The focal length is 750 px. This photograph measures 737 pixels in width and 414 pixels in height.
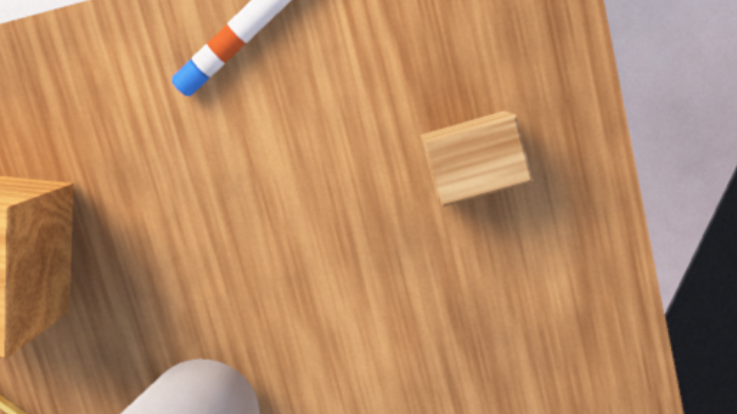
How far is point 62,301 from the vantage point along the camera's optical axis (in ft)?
1.005

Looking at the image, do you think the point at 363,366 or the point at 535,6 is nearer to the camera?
the point at 535,6

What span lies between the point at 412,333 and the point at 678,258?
0.114 m

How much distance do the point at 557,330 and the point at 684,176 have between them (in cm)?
8.1

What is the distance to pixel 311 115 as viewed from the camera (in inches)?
11.79

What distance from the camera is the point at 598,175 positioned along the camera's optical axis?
302 millimetres

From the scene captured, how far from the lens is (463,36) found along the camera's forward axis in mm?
293

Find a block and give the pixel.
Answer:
(476, 158)

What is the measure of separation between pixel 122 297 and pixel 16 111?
8.7cm

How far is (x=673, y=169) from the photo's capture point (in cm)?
30.1

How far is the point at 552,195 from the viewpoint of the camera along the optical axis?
303 mm

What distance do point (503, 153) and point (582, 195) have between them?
2.00 inches

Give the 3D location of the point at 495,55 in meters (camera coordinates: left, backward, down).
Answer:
(-0.050, -0.294, -0.060)

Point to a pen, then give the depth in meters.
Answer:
[254, 16], 0.283 meters

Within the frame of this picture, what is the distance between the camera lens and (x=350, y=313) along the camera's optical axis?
31.4 cm

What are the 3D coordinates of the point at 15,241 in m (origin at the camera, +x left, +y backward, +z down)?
(0.123, -0.259, 0.012)

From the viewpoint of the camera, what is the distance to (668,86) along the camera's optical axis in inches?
11.63
